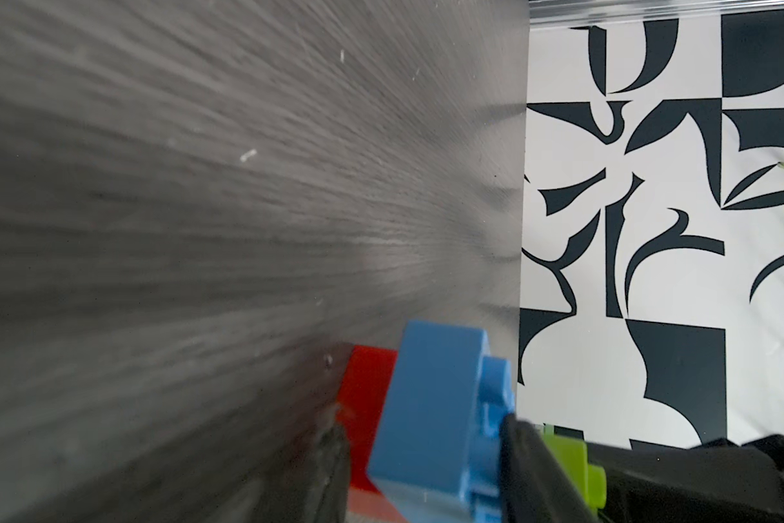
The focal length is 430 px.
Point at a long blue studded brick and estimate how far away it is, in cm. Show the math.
Position in the image: (452, 391)
Opposite edges: (378, 430), (499, 444)
Size in pixels = sqrt((499 - 378)^2 + (444 - 430)^2) = 122 px
Physical size ≈ 2.4 cm
Distance = focal length * physical size / size in pixels = 430 * 2.4 / 122 = 8.5 cm
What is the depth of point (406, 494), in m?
0.085
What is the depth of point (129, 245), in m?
0.055
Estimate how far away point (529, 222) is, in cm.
73.0
